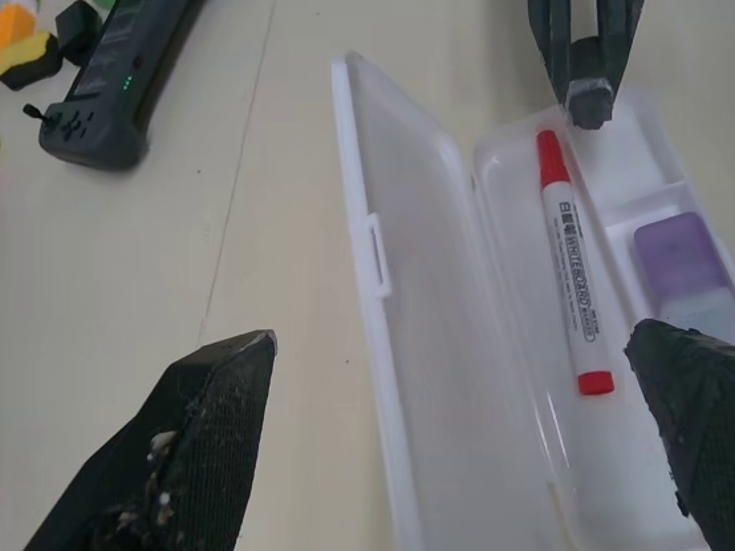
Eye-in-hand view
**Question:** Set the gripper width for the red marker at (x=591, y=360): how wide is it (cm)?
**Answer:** 1.4 centimetres wide.

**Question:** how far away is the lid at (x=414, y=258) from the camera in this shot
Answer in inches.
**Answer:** Looks like 7.3 inches.

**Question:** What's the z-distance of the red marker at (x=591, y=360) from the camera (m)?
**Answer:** Maybe 0.220 metres.

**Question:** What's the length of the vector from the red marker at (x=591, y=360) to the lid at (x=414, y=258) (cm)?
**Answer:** ~9.1 centimetres

